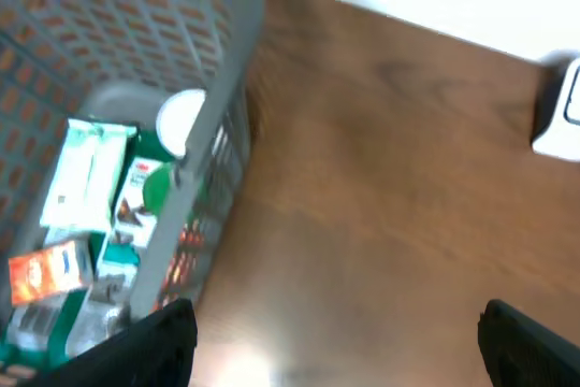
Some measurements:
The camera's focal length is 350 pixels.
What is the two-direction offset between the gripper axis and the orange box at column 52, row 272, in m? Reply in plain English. Move the gripper 0.316 metres left and 0.174 metres down.
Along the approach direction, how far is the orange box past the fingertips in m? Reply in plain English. 0.233 metres more.
